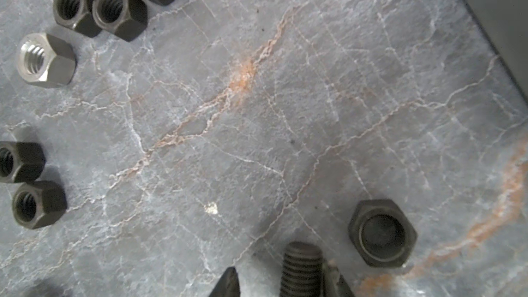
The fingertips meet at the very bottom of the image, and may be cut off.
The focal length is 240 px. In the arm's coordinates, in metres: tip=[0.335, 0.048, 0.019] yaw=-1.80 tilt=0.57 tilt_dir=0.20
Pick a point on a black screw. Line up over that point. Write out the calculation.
Black screw: pixel (300, 290)
Spot straight below the gripper: (277, 280)
Offset right in the picture ≈ 0.009 m
Offset up in the picture ≈ -0.001 m
Picture right, in the arm's axes = (cos(yaw), sin(yaw)) = (cos(-1.80), sin(-1.80)) = (-0.227, -0.974)
Picture up, in the arm's axes = (-sin(yaw), cos(yaw)) = (0.974, -0.227)
Move = offset right · picture right + offset up · picture up = 0.009 · (-0.227, -0.974) + (-0.001) · (0.974, -0.227) = (-0.003, -0.009) m
Target = tip + move = (0.335, 0.048) + (-0.003, -0.009) = (0.332, 0.039) m
Length of the move = √((-0.003)² + (-0.009)²) = 0.009 m
Lined up already (within 0.02 m)? 0.009 < 0.02, so yes
